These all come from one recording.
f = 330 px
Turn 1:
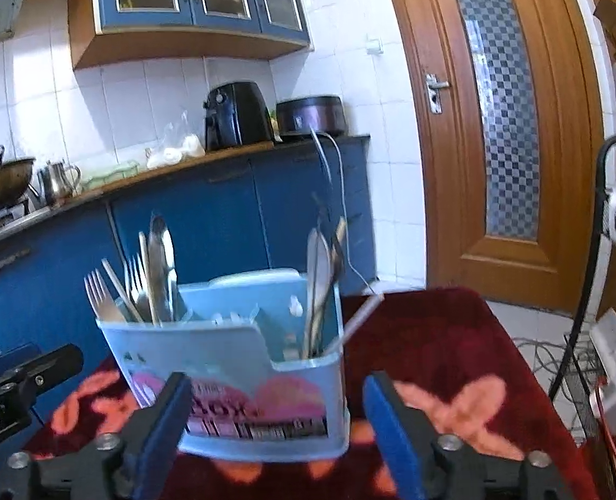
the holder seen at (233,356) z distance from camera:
0.201 m
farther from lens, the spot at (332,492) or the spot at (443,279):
the spot at (443,279)
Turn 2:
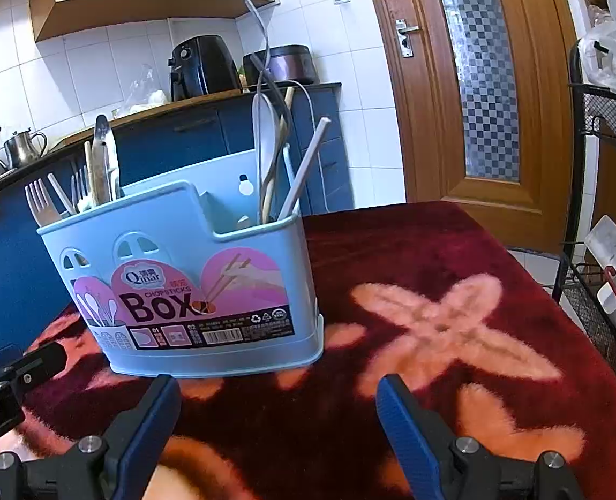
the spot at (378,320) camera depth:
0.248 m
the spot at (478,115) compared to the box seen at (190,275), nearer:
the box seen at (190,275)
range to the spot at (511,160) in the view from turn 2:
1.184 m
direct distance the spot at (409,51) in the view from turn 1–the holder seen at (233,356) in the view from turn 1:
1.502 m
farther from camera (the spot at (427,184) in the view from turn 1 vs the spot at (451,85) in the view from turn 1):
the spot at (427,184) in the view from turn 1
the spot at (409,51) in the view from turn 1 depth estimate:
1.229 m
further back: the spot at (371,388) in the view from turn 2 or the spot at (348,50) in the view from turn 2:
the spot at (348,50) in the view from turn 2
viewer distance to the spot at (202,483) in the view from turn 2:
0.133 m
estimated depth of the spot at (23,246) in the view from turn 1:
0.493 m
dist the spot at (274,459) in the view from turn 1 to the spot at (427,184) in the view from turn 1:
1.411 m
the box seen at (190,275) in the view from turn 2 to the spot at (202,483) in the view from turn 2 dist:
0.120 m
